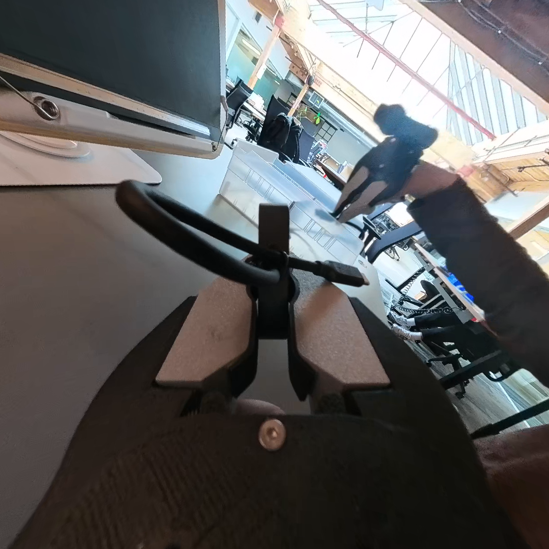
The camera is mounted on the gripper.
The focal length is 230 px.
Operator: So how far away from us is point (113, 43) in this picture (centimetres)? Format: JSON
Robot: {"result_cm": 17.0}
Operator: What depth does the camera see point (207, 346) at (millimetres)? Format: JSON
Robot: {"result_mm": 74}
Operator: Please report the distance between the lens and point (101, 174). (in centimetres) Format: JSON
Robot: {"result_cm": 27.0}
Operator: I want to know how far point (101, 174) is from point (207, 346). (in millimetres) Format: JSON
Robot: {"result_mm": 301}
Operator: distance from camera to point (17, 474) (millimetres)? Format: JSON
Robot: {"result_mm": 98}
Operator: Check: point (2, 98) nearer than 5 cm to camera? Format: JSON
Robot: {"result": false}
